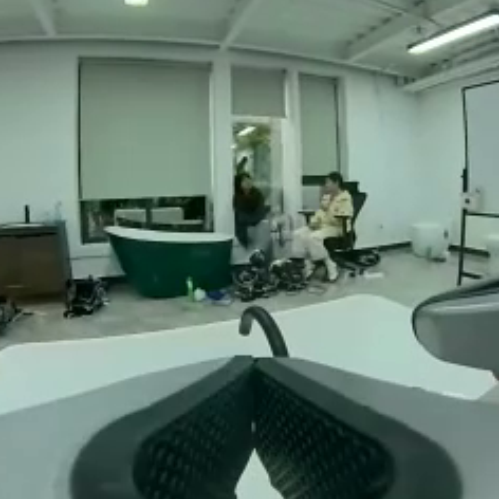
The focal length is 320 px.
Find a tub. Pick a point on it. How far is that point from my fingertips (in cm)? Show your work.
Where the fingertips would meet: at (270, 350), depth ≈ 11.0 cm
Tub: at (161, 263), depth ≈ 271.9 cm
Ahead = object depth - fingertip depth = 271.9 - 11.0 = 260.9 cm
Right of the fingertips ≈ -76.8 cm
Down from the fingertips ≈ 46.4 cm
Distance = √(ahead² + right² + down²) = √(260.9² + (-76.8)² + 46.4²) = 275.9 cm
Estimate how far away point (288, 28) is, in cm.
332.2
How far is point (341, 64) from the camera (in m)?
4.09
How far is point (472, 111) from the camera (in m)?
1.81
